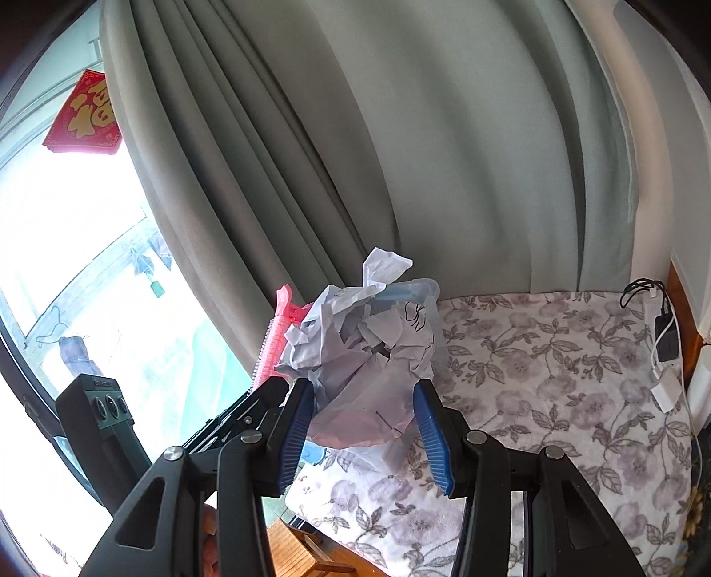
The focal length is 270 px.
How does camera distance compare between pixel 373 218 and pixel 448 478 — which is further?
pixel 373 218

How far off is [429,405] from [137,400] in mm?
1554

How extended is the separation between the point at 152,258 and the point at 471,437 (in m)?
1.436

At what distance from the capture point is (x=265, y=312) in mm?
418

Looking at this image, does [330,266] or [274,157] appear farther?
[330,266]

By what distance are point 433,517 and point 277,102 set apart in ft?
2.490

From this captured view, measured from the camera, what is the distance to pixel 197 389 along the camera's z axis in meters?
1.105

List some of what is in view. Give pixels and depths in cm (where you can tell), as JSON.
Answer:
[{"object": "floral cloth", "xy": [556, 369], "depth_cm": 35.2}, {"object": "crumpled white paper ball", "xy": [369, 351]}]

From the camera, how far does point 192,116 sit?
0.927ft

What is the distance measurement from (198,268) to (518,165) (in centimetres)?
51.7

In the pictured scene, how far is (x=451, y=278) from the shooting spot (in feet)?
1.892

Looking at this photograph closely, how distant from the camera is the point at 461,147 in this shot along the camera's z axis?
36.7cm

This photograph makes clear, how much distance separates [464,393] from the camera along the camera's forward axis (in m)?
0.417

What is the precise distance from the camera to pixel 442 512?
0.272m

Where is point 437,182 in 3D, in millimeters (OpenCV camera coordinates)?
(134, -224, 421)

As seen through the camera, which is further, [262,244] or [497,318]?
[497,318]

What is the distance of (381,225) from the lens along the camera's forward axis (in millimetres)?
559

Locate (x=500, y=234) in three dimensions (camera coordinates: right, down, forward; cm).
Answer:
(26.6, -14.8, 45.8)
